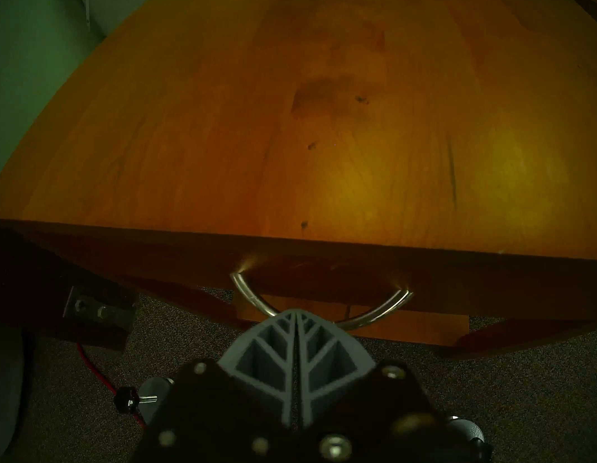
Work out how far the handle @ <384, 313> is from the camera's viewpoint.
14.8 cm
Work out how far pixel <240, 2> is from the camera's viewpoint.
23.1 cm
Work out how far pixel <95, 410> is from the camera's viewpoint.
64.0 cm
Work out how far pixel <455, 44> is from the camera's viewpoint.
14.7 cm
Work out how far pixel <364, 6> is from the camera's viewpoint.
18.6 cm
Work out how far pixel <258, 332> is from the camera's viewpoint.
9.1 cm
